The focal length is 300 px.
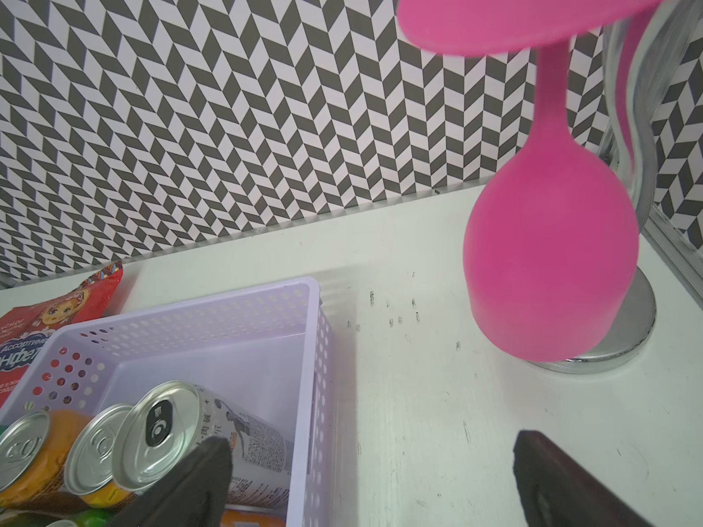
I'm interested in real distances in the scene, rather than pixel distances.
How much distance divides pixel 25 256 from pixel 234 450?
0.690 meters

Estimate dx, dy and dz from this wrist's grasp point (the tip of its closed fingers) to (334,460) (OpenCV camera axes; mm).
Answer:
(-16, 113, 168)

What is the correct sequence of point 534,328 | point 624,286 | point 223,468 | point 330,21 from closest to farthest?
point 223,468 < point 624,286 < point 534,328 < point 330,21

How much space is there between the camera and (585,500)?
0.062m

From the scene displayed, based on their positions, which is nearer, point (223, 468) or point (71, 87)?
point (223, 468)

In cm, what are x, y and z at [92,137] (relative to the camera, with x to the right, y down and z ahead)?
(-36.0, -16.2, 41.8)

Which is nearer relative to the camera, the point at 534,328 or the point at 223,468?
the point at 223,468

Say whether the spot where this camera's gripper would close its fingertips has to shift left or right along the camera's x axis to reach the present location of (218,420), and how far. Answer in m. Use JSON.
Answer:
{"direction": "left", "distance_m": 0.082}

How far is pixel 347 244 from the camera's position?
43.2 cm

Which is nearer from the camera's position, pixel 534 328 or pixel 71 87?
pixel 534 328

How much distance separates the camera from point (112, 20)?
1.086 ft

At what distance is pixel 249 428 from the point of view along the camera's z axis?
0.207 metres

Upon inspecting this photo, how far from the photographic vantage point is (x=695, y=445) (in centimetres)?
21.3

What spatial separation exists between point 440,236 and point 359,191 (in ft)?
0.498

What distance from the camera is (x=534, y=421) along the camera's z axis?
0.246 metres

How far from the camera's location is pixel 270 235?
1.594ft

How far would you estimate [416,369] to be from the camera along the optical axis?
0.968 feet

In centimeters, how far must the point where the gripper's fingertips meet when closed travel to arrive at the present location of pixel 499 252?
9.5

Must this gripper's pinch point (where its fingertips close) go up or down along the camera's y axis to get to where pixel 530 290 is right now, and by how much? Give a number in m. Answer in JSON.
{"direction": "up", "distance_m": 0.042}

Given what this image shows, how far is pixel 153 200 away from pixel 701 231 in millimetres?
752

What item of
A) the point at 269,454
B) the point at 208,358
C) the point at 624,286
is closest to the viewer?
the point at 624,286

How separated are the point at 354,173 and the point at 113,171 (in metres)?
0.366

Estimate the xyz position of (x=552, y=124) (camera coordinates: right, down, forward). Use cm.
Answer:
(6.6, -4.2, 9.8)

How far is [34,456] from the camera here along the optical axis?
211 millimetres

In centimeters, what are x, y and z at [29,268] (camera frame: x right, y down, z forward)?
(-65.0, 1.1, 59.7)

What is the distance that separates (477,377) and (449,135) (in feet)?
1.003

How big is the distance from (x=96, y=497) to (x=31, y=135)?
1.539 feet
